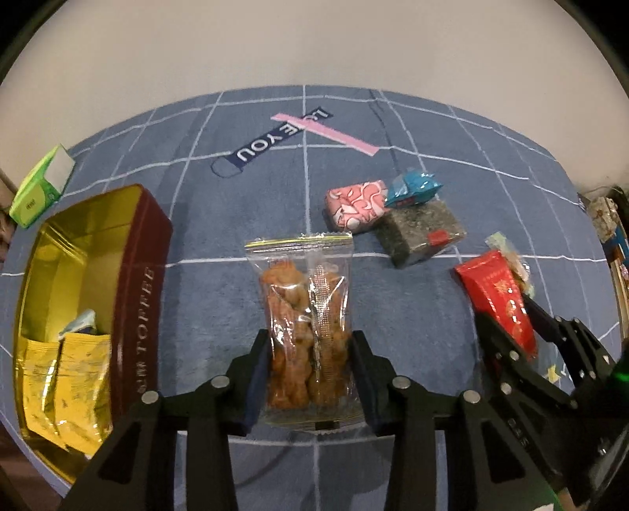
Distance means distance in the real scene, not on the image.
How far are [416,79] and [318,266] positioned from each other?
379mm

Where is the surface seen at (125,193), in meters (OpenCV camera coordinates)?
(-0.148, -0.062, 0.145)

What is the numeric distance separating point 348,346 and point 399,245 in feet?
0.283

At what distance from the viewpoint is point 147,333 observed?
13.3cm

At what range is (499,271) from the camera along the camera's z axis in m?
0.154

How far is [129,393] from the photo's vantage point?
9.9cm

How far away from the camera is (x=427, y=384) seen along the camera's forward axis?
0.446 feet

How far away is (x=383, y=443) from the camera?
12.1 centimetres

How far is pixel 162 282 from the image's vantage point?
16.1 cm

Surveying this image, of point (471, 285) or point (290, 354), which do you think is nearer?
point (290, 354)

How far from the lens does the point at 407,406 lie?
0.062m

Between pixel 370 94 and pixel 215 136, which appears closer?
pixel 215 136

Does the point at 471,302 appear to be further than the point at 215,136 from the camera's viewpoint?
No

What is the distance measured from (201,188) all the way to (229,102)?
17.7 cm

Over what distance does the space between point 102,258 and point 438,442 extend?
1.052 feet

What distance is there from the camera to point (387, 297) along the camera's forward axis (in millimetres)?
161

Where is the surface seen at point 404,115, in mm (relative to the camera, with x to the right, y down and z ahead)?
(129, -213, 262)
